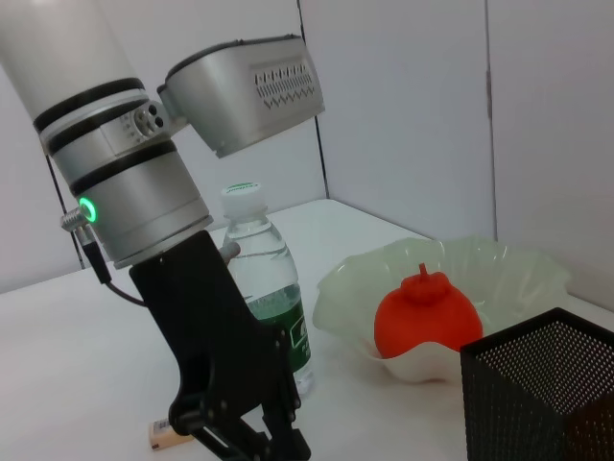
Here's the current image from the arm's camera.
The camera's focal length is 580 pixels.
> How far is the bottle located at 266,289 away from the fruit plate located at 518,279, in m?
0.249
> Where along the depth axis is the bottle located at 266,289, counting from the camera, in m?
0.438
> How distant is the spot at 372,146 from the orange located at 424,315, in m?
0.394
